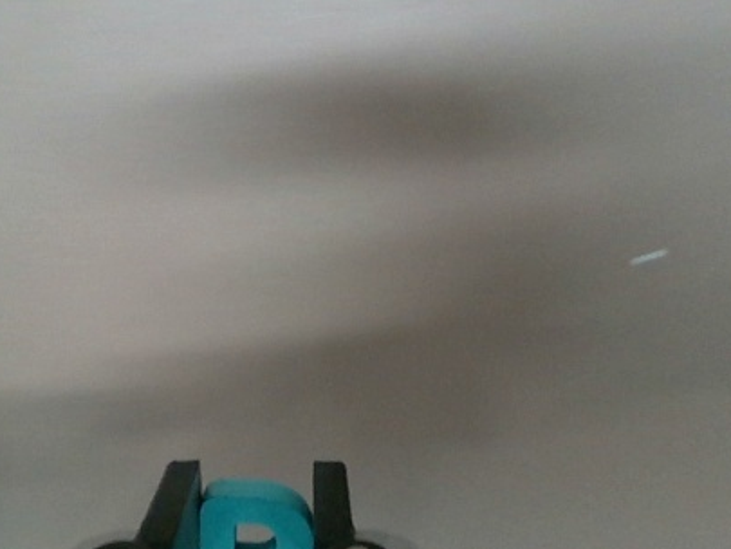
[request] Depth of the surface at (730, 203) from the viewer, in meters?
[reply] About 0.215 m.
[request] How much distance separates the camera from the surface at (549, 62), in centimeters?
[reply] Estimated at 19.9 cm.
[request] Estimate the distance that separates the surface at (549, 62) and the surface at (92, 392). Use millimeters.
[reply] Straight line: 180 mm.
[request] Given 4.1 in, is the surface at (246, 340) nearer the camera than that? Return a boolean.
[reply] False
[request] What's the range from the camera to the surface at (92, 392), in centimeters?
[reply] Around 23.4 cm.
